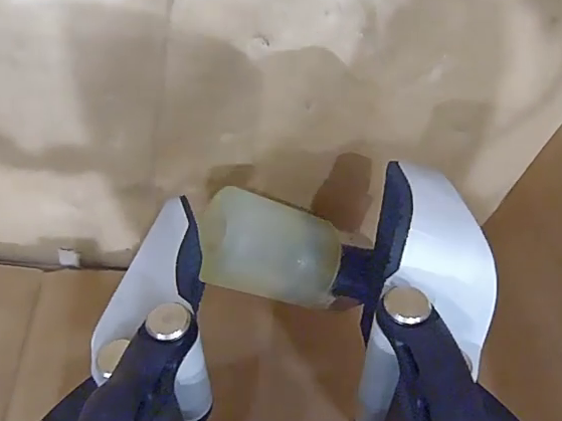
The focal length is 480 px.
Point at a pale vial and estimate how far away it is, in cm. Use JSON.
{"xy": [263, 255], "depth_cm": 12.0}
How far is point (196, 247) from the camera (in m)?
0.11
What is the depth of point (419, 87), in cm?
11.9
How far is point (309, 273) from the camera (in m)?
0.12
